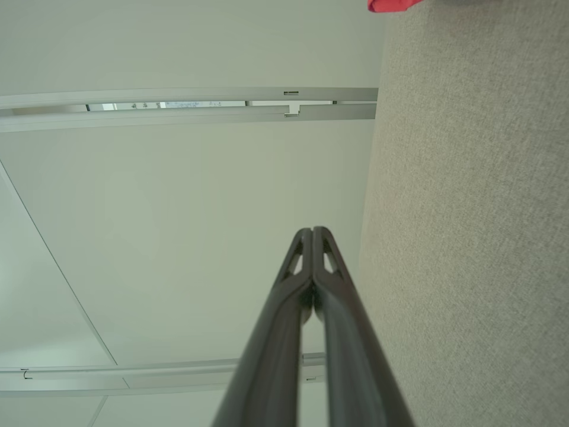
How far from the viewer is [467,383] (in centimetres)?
21.0

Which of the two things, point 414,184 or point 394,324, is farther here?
point 394,324

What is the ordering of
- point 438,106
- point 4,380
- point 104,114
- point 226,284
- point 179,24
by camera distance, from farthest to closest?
point 4,380, point 226,284, point 104,114, point 179,24, point 438,106

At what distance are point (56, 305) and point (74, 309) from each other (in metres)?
0.062

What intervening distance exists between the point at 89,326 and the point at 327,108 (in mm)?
1165

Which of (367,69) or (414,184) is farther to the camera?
(367,69)

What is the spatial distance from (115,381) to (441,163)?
156.9 centimetres

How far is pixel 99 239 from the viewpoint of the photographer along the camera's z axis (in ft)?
3.050

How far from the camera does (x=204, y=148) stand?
30.59 inches

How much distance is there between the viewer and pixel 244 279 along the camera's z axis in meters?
1.011

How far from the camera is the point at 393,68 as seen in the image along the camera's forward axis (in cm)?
33.4

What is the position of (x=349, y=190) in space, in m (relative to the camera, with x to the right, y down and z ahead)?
(0.189, -0.065, 0.831)

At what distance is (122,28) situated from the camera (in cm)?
63.8

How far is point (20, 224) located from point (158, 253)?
40.7 cm

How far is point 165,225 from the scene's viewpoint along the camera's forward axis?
35.39 inches

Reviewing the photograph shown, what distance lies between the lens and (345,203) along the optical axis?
2.803 feet

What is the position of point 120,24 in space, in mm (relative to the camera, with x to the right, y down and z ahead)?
(-351, -406, 632)

